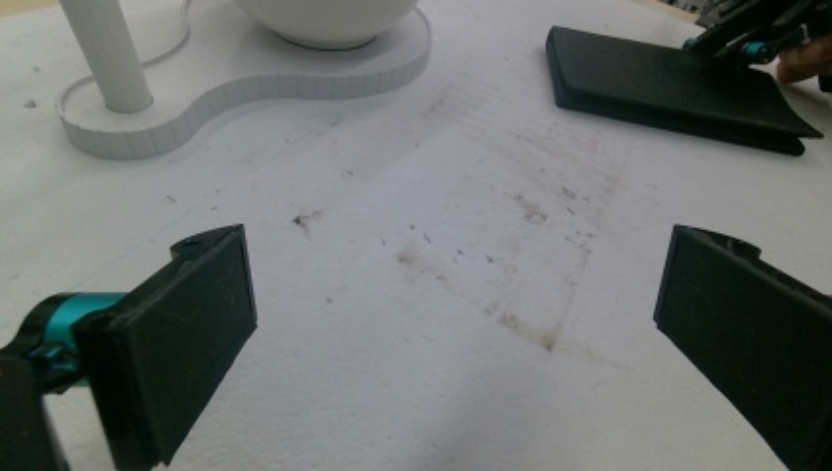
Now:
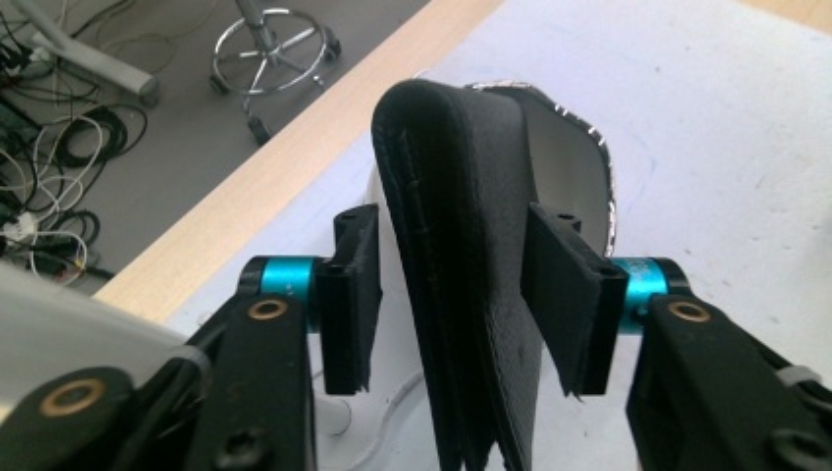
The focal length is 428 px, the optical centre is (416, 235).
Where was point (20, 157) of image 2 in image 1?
out of view
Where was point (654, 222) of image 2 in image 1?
[479, 44]
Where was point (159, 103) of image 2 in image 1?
out of view
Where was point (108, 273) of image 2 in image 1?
out of view
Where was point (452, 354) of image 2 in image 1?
moved
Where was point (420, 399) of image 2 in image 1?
[243, 115]
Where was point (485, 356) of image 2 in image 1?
moved
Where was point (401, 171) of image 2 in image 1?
moved
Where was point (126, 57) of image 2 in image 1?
out of view
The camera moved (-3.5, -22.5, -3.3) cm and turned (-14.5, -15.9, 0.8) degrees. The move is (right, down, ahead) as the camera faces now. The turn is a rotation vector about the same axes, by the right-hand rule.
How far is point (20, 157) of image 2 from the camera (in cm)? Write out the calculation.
In image 1: out of view, so can't triangulate
Estimated depth ≈ 120.5 cm
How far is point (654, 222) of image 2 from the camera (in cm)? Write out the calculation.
In image 1: (479, 44)
Lens distortion: small
Without the rotation = (479, 44) rotated by (14.5, 15.9, -0.8) degrees = (629, -137)
Shift in y = -137 - 222 = -359 px
Pixels from centre = -137 - 235 = -372 px
Depth = (focal length · move down - pixels from centre · move ahead) / shift = (428 · (-22.5) - (-372) · (-3.3)) / (-359) = (-9630 - 1227.6) / (-359) = -10857.6 / (-359) = 30.2 cm
